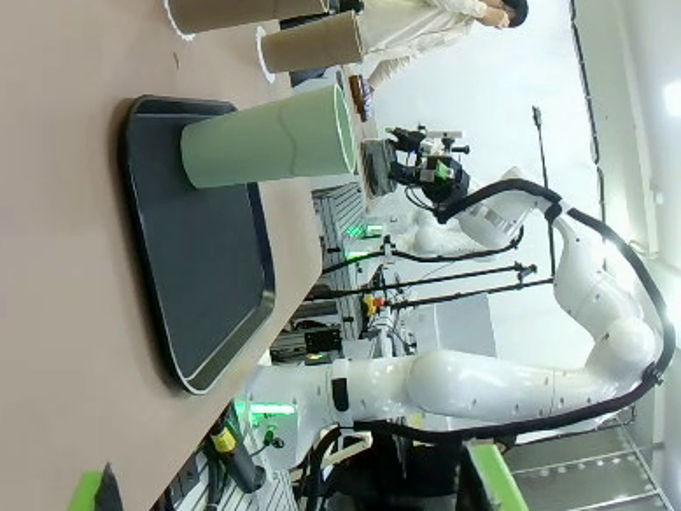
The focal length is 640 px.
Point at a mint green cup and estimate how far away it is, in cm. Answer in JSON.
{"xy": [301, 133], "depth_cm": 55.1}
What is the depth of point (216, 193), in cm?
69.7
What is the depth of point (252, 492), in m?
1.033
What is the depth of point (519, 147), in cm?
352.9
